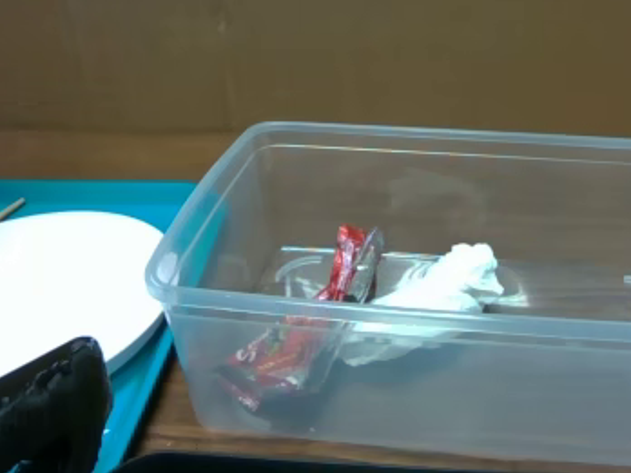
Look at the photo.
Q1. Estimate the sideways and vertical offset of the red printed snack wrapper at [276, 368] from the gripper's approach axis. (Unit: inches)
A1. left: 2.0 / down: 5.2

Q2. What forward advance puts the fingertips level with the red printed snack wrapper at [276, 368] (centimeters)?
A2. 13.4

